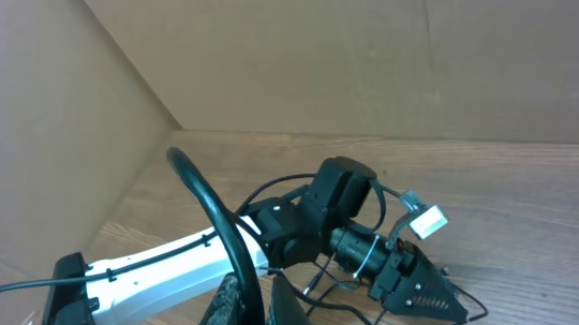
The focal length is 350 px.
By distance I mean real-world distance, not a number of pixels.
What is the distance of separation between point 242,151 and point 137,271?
66.4cm

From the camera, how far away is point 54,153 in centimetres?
87.8

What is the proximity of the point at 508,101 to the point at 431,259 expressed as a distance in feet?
0.974

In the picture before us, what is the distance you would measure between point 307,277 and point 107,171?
28.06 inches

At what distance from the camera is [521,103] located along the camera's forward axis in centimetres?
60.5

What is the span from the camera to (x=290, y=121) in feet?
2.959

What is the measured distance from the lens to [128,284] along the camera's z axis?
12.48 inches

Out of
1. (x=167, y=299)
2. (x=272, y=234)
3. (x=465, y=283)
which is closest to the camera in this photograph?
(x=167, y=299)

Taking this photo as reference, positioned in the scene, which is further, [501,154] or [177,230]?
[177,230]

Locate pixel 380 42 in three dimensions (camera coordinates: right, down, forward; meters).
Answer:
(0.157, -0.210, 0.621)

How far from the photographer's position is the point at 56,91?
2.841 feet

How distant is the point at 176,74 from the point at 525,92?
2.614 feet

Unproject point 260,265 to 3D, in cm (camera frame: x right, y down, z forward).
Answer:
(-3.3, 11.3, 37.8)

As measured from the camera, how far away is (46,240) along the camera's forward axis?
886 mm

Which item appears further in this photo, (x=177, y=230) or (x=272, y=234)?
(x=177, y=230)

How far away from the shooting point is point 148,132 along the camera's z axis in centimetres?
112.9

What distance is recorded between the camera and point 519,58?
54.8 cm

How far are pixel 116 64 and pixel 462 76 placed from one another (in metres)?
0.910

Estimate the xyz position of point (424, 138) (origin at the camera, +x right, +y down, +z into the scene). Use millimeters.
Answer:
(284, -50, 760)

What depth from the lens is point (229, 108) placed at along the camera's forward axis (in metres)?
0.970

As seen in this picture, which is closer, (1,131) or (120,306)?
(120,306)

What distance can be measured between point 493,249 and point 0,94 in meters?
1.056

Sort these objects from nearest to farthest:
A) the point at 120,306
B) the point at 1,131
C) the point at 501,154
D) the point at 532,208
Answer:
the point at 120,306 < the point at 532,208 < the point at 501,154 < the point at 1,131
